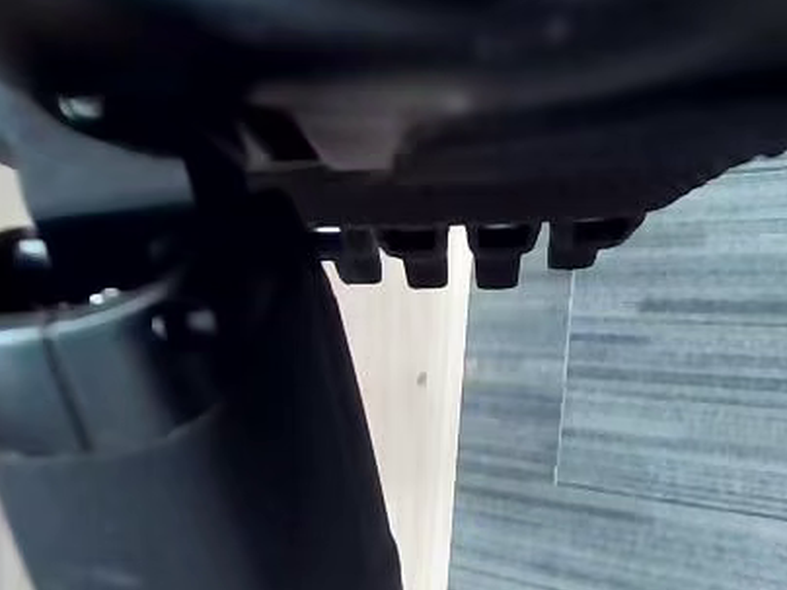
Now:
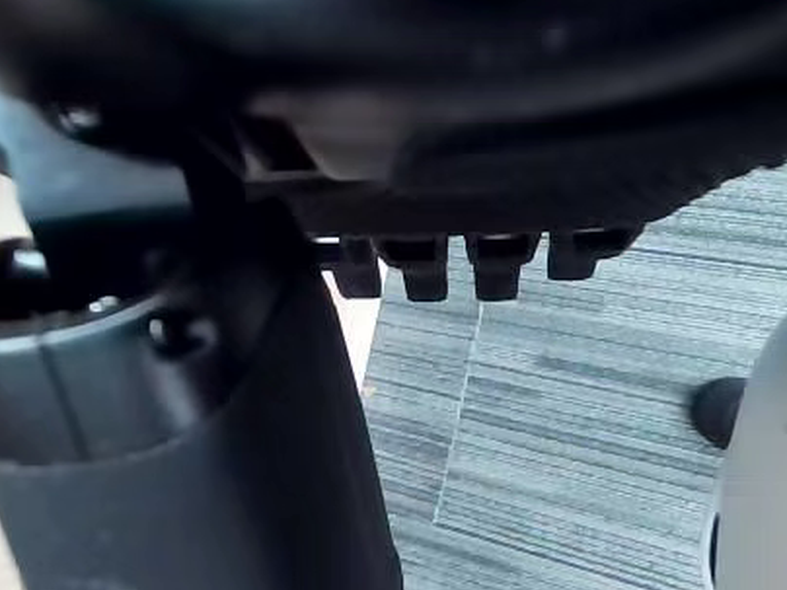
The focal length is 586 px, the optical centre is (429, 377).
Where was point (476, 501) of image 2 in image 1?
[595, 456]
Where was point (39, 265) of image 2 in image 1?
on the gripper
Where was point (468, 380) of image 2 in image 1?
[570, 337]
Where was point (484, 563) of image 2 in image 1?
[612, 516]
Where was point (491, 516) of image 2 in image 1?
[614, 469]
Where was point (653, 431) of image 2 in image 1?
[780, 357]
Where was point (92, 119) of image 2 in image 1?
on the gripper
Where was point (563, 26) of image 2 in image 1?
on the gripper
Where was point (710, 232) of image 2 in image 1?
out of view
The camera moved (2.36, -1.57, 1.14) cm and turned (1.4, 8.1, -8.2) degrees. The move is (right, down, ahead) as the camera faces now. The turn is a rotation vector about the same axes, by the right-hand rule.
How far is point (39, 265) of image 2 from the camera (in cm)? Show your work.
Same point in image 1: it moves with the camera, so can't triangulate
Estimated depth ≈ 5.3 cm
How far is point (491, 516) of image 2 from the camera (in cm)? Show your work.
Same point in image 1: (614, 469)
Lens distortion: small
With the camera's turn undone = (614, 469) rotated by (-1.4, -8.1, 8.2) degrees = (512, 500)
Parallax in x = 512 − 491 = 21 px
Pixels from centre = 512 − 429 = 83 px
Depth = (focal length × move right − pixels from centre × move ahead) / parallax = (586 × 2.36 − 83 × 1.14) / 21 = (1382.96 − 94.62) / 21 = 1288.34 / 21 = 61.3 cm
